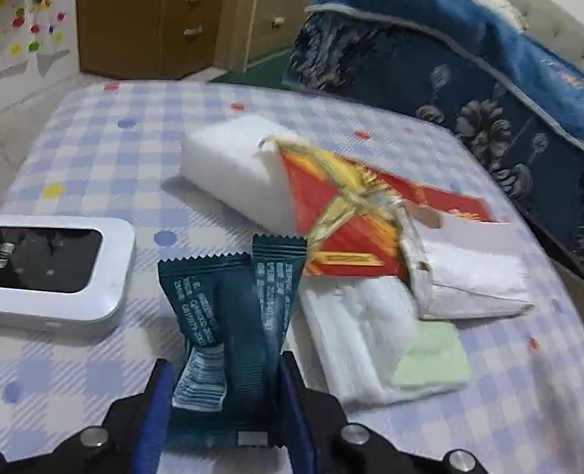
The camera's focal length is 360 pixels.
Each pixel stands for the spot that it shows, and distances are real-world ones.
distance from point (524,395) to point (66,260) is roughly 25.2 cm
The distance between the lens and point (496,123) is 48.0 cm.
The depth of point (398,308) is 15.7 cm.
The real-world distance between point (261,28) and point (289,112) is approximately 141.7 cm.
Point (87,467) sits 5.6 cm from the camera.
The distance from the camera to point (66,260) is 13.2 cm.
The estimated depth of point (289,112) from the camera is 32.4 cm.
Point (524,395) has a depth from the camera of 16.8 cm.
